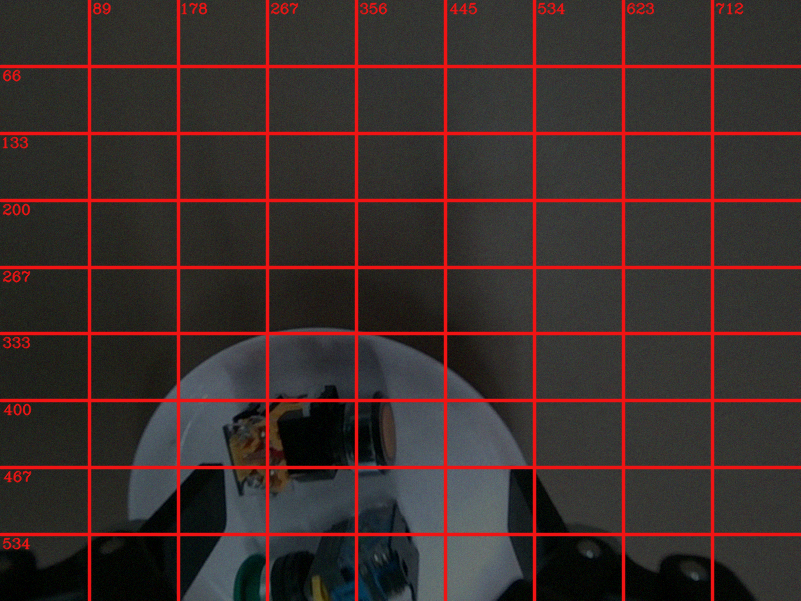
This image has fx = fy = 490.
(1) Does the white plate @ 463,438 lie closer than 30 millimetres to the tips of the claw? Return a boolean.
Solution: false
